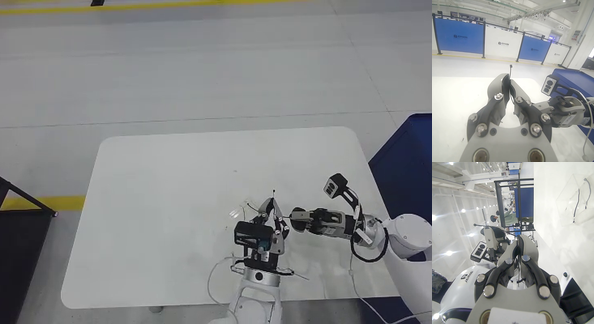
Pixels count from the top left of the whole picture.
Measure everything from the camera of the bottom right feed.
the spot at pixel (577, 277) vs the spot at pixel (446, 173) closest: The spot at pixel (577, 277).
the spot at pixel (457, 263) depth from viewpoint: 3.74 metres.
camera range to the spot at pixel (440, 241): 3.01 metres.
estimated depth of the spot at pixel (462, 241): 4.05 metres.
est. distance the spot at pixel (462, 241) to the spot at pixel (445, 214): 1.49 metres.
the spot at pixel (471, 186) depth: 4.23 metres.
